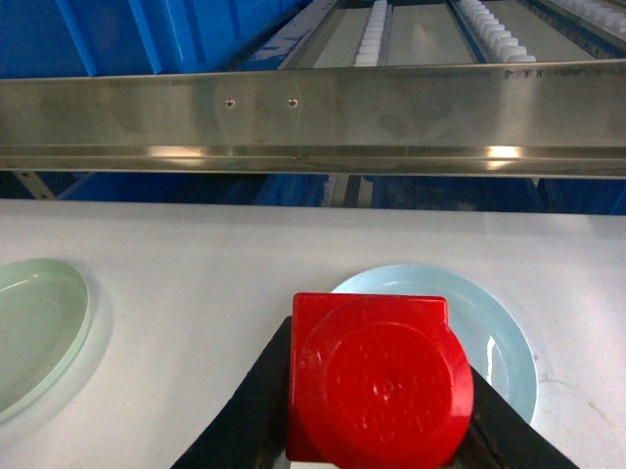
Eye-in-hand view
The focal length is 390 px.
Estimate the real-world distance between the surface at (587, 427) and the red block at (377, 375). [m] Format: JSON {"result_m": 0.312}
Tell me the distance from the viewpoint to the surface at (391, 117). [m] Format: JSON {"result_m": 0.324}
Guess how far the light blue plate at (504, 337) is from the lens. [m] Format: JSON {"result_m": 0.325}
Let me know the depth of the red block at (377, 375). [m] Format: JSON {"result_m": 0.063}
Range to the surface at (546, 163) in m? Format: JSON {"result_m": 0.336}
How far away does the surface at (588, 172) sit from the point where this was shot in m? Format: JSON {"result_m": 0.337}
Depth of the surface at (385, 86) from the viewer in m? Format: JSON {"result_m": 0.307}
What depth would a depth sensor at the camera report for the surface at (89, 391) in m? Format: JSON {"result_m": 0.337}
